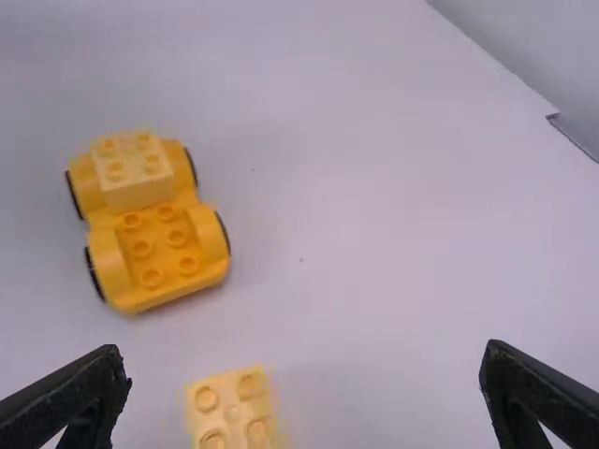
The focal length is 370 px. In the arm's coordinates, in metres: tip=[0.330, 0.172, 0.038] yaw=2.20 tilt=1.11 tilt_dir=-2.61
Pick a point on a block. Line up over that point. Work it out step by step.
Block: pixel (229, 406)
Spot straight below the gripper: (275, 408)
Error right in the image ≈ -0.017 m
Error up in the image ≈ 0.000 m
Image right, in the arm's axes = (cos(yaw), sin(yaw)) = (cos(2.20), sin(2.20)) = (-0.589, 0.808)
Image up, in the arm's axes = (-sin(yaw), cos(yaw)) = (-0.808, -0.589)
Move = error right × image right + error up × image up = -0.017 × (-0.589, 0.808) + 0.000 × (-0.808, -0.589) = (0.010, -0.014) m
Goal = tip + move = (0.330, 0.172) + (0.010, -0.014) = (0.340, 0.158) m
Length of the move = √(0.010² + (-0.014)²) = 0.017 m
Lined up before the move (within 0.02 m)? 0.017 < 0.02, so yes
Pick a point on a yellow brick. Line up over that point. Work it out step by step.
Yellow brick: pixel (136, 173)
Spot straight below the gripper: (275, 408)
Error right in the image ≈ -0.071 m
Error up in the image ≈ 0.093 m
Image right, in the arm's axes = (cos(yaw), sin(yaw)) = (cos(2.20), sin(2.20)) = (-0.589, 0.808)
Image up, in the arm's axes = (-sin(yaw), cos(yaw)) = (-0.808, -0.589)
Move = error right × image right + error up × image up = -0.071 × (-0.589, 0.808) + 0.093 × (-0.808, -0.589) = (-0.033, -0.112) m
Goal = tip + move = (0.330, 0.172) + (-0.033, -0.112) = (0.297, 0.060) m
Length of the move = √((-0.033)² + (-0.112)²) = 0.117 m
Lined up before the move (within 0.02 m)? 0.117 ≥ 0.02, so no
